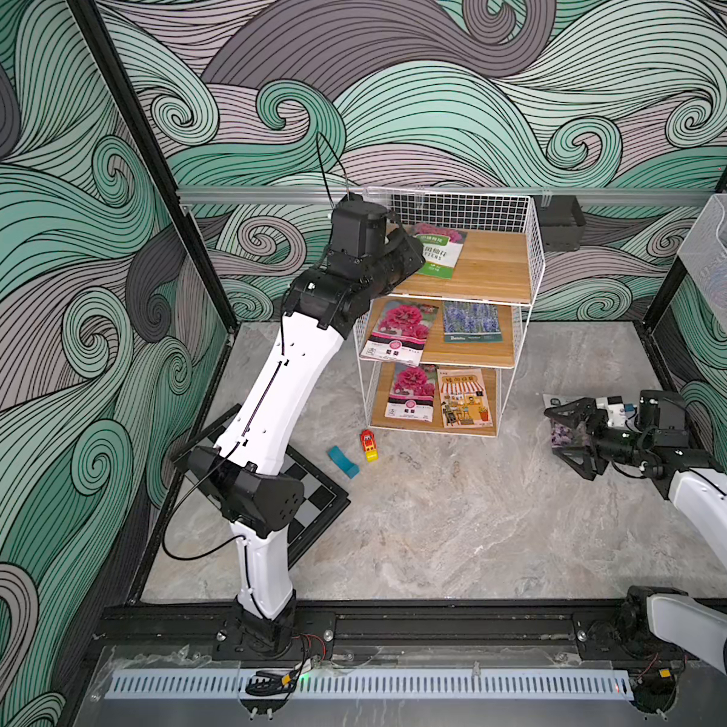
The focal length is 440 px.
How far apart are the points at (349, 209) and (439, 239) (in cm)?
28.9
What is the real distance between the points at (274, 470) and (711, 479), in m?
0.540
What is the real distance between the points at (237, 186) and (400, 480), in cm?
73.8
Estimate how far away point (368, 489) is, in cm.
92.9
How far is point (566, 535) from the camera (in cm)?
86.4
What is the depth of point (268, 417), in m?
0.480
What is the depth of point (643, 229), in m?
1.059
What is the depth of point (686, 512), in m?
0.568
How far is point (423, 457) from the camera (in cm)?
97.8
